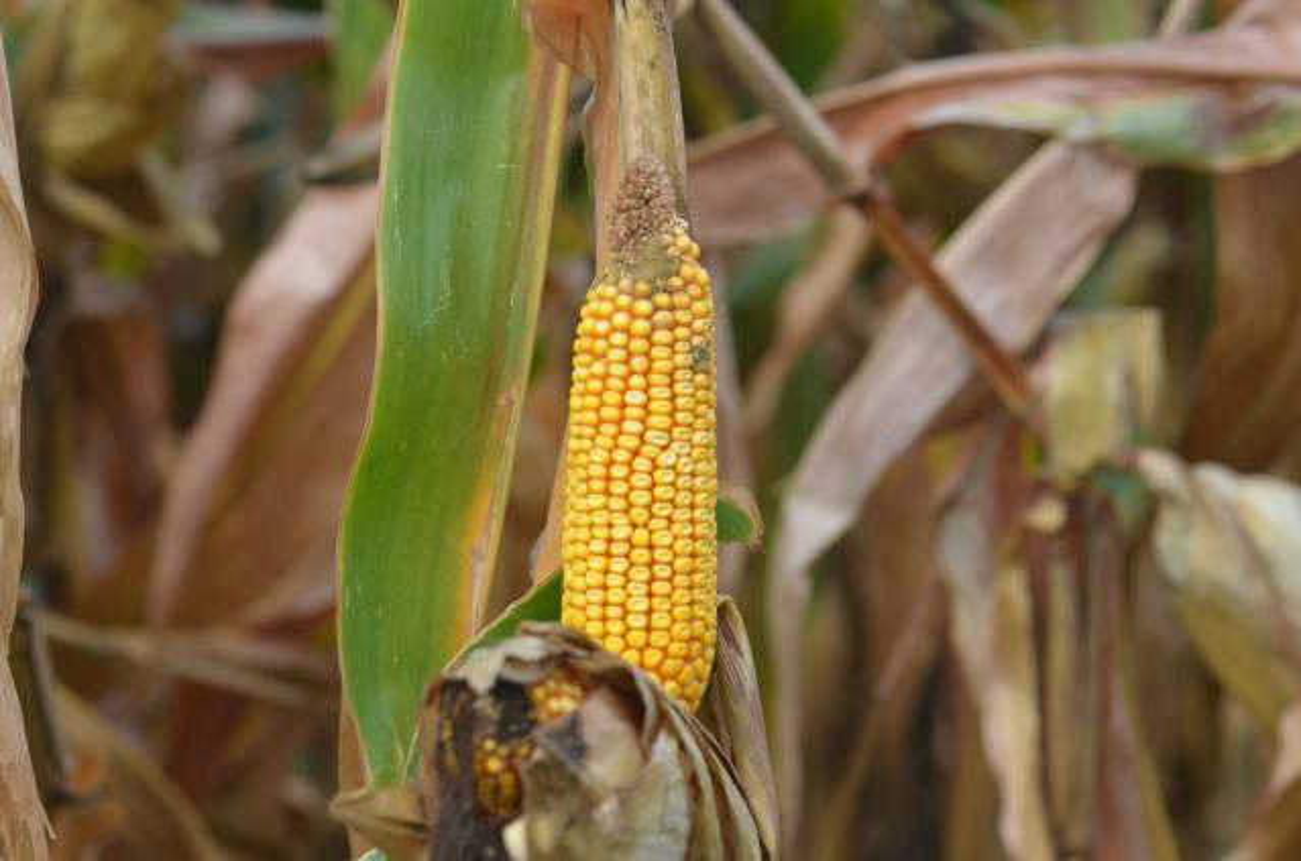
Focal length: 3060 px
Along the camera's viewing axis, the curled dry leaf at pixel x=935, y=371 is 134 cm out.
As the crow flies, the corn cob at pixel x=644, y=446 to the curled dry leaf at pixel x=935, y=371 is 53 cm.
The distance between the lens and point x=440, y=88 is 97 cm.
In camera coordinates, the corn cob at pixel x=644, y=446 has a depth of 82 cm.
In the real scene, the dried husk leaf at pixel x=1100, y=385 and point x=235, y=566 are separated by 45 cm, point to point.
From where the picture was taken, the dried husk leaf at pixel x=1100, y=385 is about 133 cm away.
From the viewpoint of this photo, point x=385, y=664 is 95 cm away.
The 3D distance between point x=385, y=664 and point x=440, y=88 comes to 18 cm.
